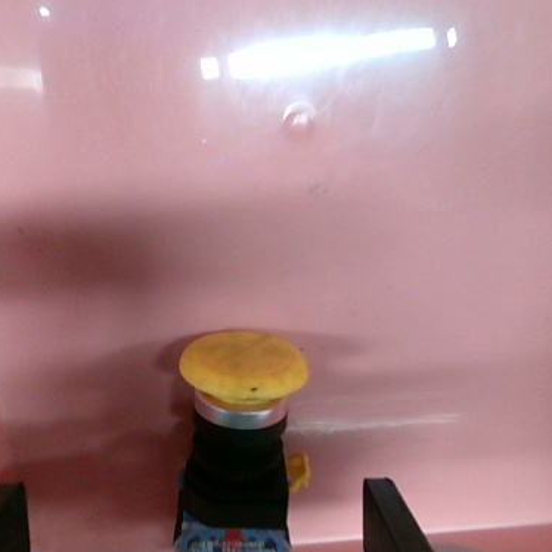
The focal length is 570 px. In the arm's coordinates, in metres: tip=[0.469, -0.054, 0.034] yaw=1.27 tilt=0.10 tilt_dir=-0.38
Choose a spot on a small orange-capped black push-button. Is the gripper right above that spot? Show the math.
Small orange-capped black push-button: pixel (238, 461)
Going straight down, the gripper lands at: (197, 473)
Offset right in the image ≈ 0.013 m
Offset up in the image ≈ 0.006 m
Image right, in the arm's axes = (cos(yaw), sin(yaw)) = (cos(1.27), sin(1.27)) = (0.296, 0.955)
Image up, in the arm's axes = (-sin(yaw), cos(yaw)) = (-0.955, 0.296)
Move = offset right × image right + offset up × image up = 0.013 × (0.296, 0.955) + 0.006 × (-0.955, 0.296) = (-0.002, 0.014) m
Goal = tip + move = (0.469, -0.054) + (-0.002, 0.014) = (0.467, -0.040) m
Length of the move = √((-0.002)² + 0.014²) = 0.014 m
Lined up (within 0.02 m)? 0.014 < 0.02, so yes
